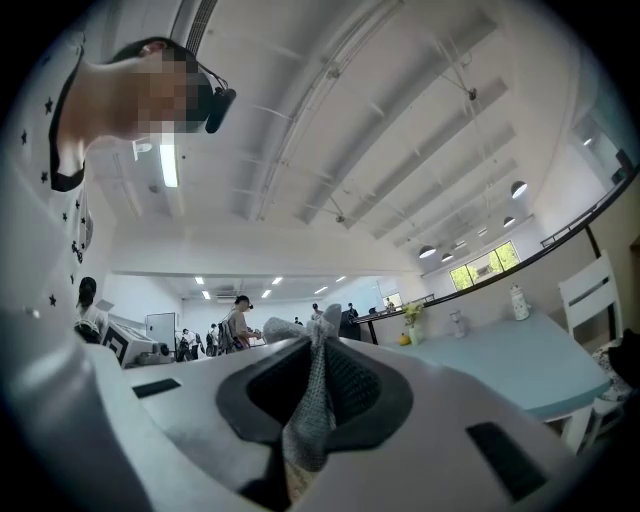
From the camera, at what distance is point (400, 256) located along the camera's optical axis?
5.555m

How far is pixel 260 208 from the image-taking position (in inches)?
107.18

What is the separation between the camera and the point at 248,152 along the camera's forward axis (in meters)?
1.873

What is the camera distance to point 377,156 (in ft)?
8.442

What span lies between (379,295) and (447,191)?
159.36 inches

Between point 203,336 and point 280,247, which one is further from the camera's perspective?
point 203,336

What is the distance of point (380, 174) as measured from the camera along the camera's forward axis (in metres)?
3.041

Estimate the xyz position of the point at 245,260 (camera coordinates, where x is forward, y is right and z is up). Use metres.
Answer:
(2.607, -1.367, 0.012)

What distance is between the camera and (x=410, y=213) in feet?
13.811

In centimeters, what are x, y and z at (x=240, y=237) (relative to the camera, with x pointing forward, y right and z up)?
(271.8, -154.3, 46.1)

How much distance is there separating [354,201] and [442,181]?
8.913 feet

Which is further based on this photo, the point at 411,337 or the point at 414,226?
the point at 414,226

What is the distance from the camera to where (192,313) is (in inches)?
192.52

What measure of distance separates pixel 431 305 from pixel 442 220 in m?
5.153

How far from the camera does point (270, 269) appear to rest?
279.4cm

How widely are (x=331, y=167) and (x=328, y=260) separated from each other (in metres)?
2.056

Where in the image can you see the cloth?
[309, 420]

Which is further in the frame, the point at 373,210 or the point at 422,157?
the point at 373,210
